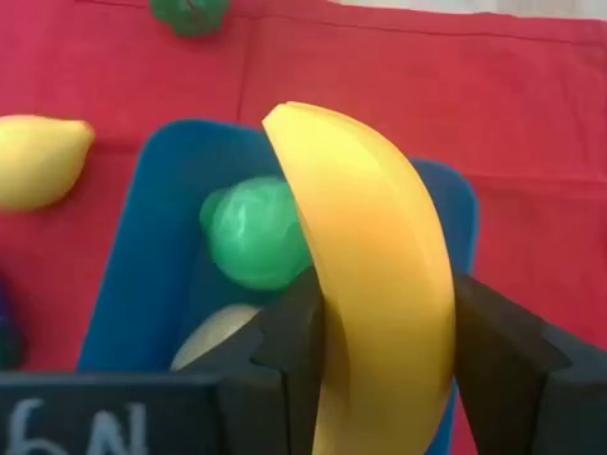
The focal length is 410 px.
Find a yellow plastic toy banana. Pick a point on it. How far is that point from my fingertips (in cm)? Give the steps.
Where the fingertips would meet: pixel (376, 295), depth ≈ 10.9 cm
Yellow plastic toy banana: pixel (369, 219), depth ≈ 8.5 cm
Ahead = object depth - fingertip depth = 8.5 - 10.9 = -2.4 cm
Right of the fingertips ≈ -0.4 cm
Down from the fingertips ≈ -2.0 cm
Distance = sqrt(ahead^2 + right^2 + down^2) = sqrt((-2.4)^2 + (-0.4)^2 + (-2.0)^2) = 3.1 cm
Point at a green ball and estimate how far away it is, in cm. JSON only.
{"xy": [249, 215], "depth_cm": 17.0}
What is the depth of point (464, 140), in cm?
22.5
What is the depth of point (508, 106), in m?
0.23
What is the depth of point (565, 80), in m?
0.23
